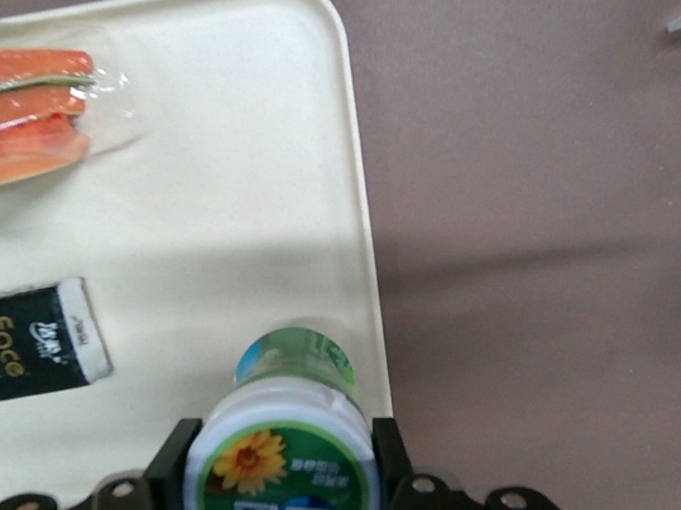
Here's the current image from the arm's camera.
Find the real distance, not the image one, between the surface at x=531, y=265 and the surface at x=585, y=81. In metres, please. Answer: approximately 0.091 m
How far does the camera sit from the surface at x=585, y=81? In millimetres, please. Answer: approximately 235 mm
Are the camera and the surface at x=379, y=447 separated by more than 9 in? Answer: no
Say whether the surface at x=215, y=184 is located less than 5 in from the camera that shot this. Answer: no
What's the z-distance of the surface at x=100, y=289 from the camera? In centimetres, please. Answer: approximately 25.4 cm
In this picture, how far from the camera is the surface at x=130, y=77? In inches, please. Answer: approximately 9.2 in
